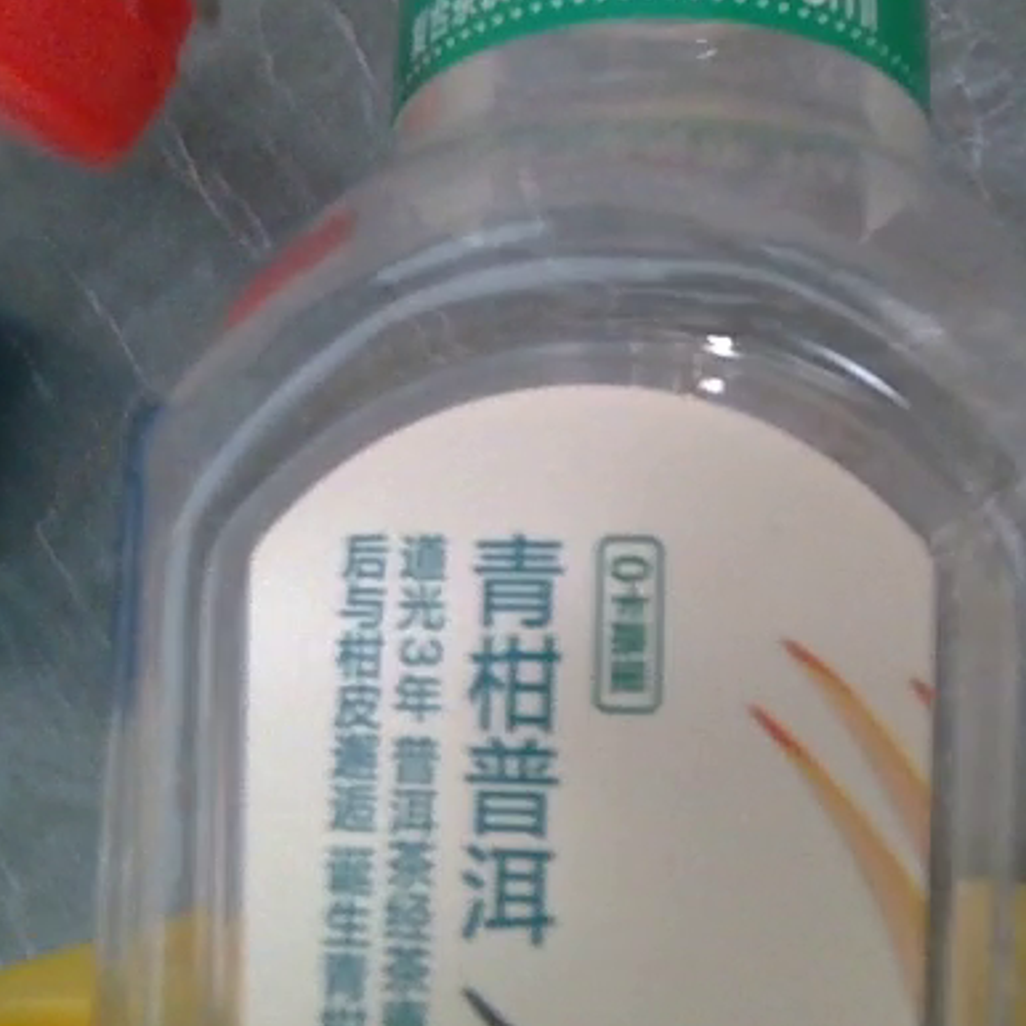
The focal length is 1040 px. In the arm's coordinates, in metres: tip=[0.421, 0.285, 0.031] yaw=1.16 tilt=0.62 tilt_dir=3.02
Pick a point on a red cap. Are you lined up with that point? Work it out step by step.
Red cap: pixel (9, 9)
Going straight down, the gripper lands at: (647, 937)
Offset right in the image ≈ -0.045 m
Offset up in the image ≈ 0.076 m
Image right, in the arm's axes = (cos(yaw), sin(yaw)) = (cos(1.16), sin(1.16)) = (0.399, 0.917)
Image up, in the arm's axes = (-sin(yaw), cos(yaw)) = (-0.917, 0.399)
Move = offset right * image right + offset up * image up = -0.045 * (0.399, 0.917) + 0.076 * (-0.917, 0.399) = (-0.088, -0.011) m
Goal = tip + move = (0.421, 0.285) + (-0.088, -0.011) = (0.333, 0.274) m
Distance to move = sqrt((-0.088)^2 + (-0.011)^2) = 0.089 m
Lined up (within 0.02 m)? 0.089 >= 0.02, so no
